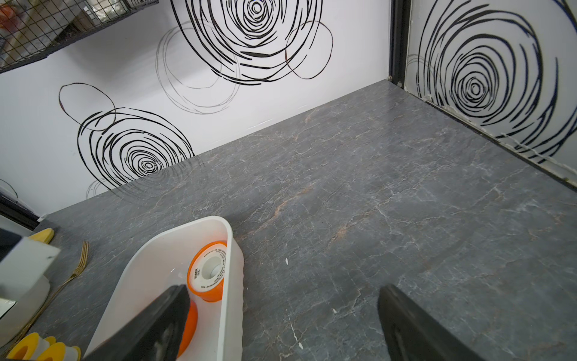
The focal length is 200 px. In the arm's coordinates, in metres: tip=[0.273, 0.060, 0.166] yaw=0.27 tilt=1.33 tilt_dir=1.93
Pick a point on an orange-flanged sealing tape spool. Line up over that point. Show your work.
Orange-flanged sealing tape spool: at (205, 277)
Where the gripper would land: below the image
Offset right in the image ≈ -0.164 m
Offset up in the image ≈ 0.088 m
Image right, in the arm's axes = (cos(yaw), sin(yaw)) = (cos(0.27), sin(0.27)) = (0.964, 0.267)
Image up, in the arm's axes = (-sin(yaw), cos(yaw)) = (-0.267, 0.964)
Move = offset right × image right + offset up × image up = -0.164 × (0.964, 0.267) + 0.088 × (-0.267, 0.964) = (-0.182, 0.041) m
Goal = tip + move = (0.273, 0.060) + (-0.182, 0.041) = (0.091, 0.101) m
Length of the move = √((-0.182)² + 0.041²) = 0.187 m
Already lined up (within 0.02 m)? 0.187 ≥ 0.02, so no
